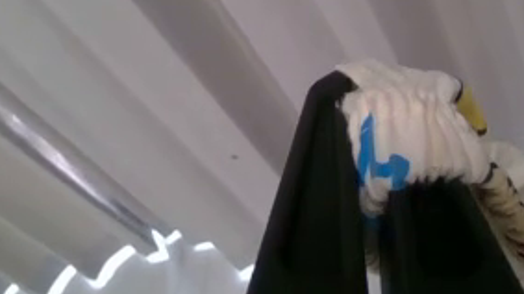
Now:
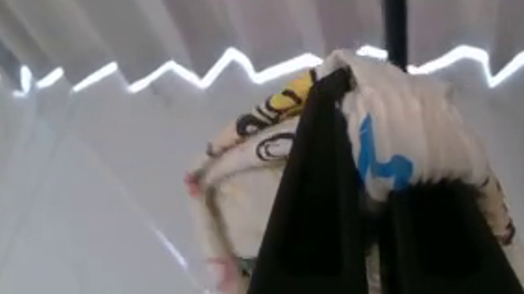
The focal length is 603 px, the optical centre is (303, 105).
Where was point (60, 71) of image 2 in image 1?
[177, 232]
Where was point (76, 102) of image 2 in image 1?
[205, 263]
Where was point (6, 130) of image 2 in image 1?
out of view
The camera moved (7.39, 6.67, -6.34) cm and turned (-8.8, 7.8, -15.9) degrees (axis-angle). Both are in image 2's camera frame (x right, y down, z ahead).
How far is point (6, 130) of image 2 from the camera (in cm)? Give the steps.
In image 1: out of view, so can't triangulate
Depth: about 153.0 cm
